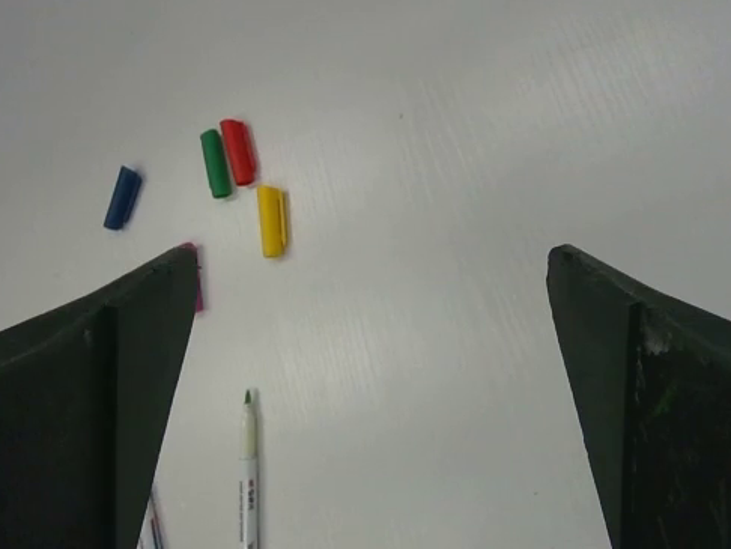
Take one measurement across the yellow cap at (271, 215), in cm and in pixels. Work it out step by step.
Physical size ≈ 4.1 cm
Edge pixels: (270, 185), (274, 257)
Size in pixels = √((274 - 270)² + (257 - 185)²) = 72 px
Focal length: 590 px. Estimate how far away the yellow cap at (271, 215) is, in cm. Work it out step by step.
Depth = focal length × physical size / size in pixels = 590 × 4.1 / 72 = 33.6 cm
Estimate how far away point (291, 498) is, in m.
0.315
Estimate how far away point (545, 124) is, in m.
0.289
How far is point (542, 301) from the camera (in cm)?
27.8
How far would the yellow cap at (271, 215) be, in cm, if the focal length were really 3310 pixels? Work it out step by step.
Depth = focal length × physical size / size in pixels = 3310 × 4.1 / 72 = 188.5 cm
